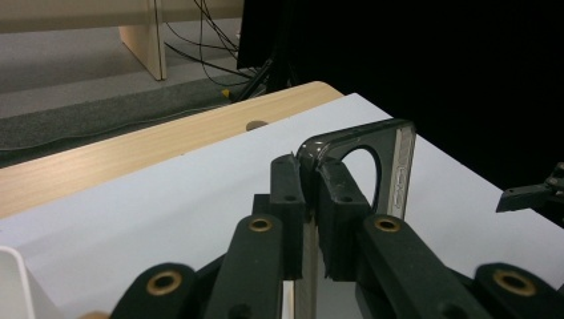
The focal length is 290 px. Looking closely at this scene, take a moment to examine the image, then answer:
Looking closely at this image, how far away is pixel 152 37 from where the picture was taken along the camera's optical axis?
5.037 ft

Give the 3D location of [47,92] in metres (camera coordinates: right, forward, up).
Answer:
(-1.184, 1.446, 0.341)

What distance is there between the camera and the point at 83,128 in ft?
4.307

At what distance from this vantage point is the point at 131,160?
40.0 centimetres

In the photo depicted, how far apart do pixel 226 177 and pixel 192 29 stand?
221.0 cm

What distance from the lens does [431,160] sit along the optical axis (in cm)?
49.3

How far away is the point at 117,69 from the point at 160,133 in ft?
5.085

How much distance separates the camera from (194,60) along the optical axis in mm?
1945

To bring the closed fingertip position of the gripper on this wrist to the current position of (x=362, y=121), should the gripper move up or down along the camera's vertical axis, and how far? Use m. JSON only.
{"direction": "up", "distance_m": 0.079}

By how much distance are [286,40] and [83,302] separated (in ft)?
4.405

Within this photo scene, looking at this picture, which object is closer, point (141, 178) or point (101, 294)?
point (101, 294)

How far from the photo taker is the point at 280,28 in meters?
1.369

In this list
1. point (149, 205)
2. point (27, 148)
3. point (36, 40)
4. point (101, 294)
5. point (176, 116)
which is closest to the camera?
point (101, 294)

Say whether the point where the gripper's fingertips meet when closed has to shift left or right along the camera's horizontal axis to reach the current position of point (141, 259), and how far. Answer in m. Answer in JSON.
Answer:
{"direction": "left", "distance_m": 0.148}

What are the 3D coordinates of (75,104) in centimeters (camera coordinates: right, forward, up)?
(-102.2, 141.8, 27.5)

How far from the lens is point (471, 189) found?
0.456 meters

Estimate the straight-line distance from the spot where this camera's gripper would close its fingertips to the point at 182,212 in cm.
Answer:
25.8

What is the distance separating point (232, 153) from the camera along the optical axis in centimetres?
42.0

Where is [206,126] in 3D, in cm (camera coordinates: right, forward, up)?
(-12.5, 48.2, 5.5)

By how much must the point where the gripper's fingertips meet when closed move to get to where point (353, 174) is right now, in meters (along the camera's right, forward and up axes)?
(0.098, 0.320, -0.015)

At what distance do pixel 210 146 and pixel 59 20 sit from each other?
4.403 feet

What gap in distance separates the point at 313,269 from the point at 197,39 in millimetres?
2332

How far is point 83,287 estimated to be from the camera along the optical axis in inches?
10.08

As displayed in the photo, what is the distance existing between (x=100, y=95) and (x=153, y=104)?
274mm

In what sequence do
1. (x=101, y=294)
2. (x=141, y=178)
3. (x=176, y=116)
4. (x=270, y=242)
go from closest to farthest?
(x=270, y=242) < (x=101, y=294) < (x=141, y=178) < (x=176, y=116)

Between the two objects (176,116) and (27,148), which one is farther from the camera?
(176,116)

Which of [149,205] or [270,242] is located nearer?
[270,242]
